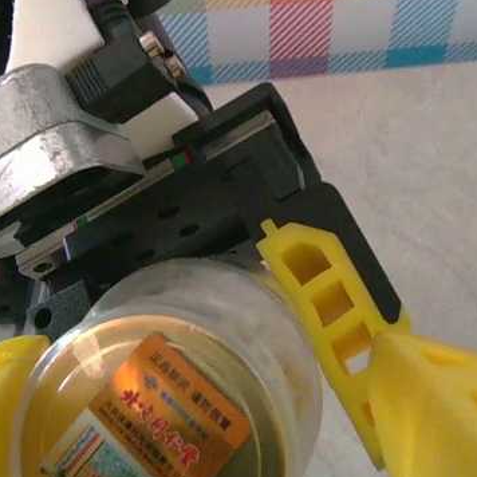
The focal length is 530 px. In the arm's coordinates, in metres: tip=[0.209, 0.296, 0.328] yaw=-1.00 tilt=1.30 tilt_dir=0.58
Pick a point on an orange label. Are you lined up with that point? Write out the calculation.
Orange label: at (166, 405)
Where the gripper would land, going straight down: (208, 363)
Offset right in the image ≈ -0.005 m
Offset up in the image ≈ -0.015 m
Image right, in the arm's axes = (cos(yaw), sin(yaw)) = (cos(-1.00), sin(-1.00)) = (0.540, -0.841)
Image up, in the arm's axes = (-sin(yaw), cos(yaw)) = (0.841, 0.540)
Move = offset right * image right + offset up * image up = -0.005 * (0.540, -0.841) + (-0.015) * (0.841, 0.540) = (-0.015, -0.004) m
Goal = tip + move = (0.209, 0.296) + (-0.015, -0.004) = (0.194, 0.292) m
Length of the move = sqrt((-0.015)^2 + (-0.004)^2) = 0.016 m
Lined up (within 0.02 m)? 0.016 < 0.02, so yes
